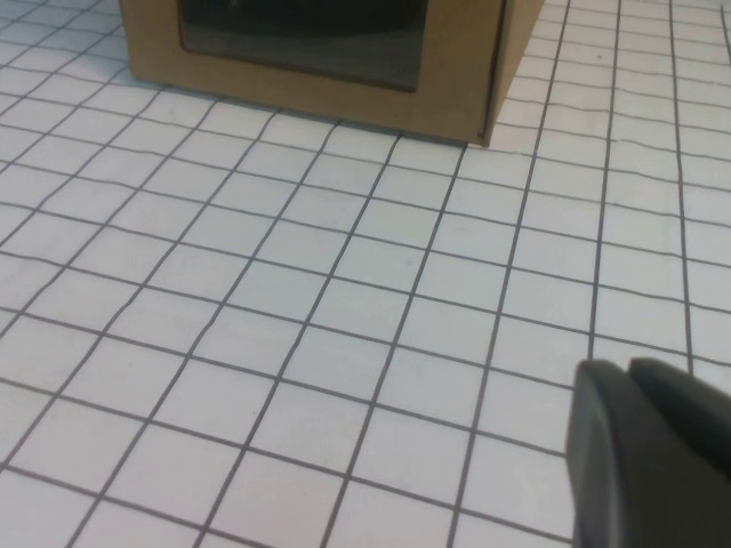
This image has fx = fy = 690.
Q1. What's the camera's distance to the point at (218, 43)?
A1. ~50.5 cm.

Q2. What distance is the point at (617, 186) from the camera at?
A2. ~45.9 cm.

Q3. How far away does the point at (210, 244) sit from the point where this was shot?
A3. ~41.0 cm.

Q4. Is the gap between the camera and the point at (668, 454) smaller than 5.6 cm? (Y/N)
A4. N.

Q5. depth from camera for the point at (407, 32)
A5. ~45.2 cm.

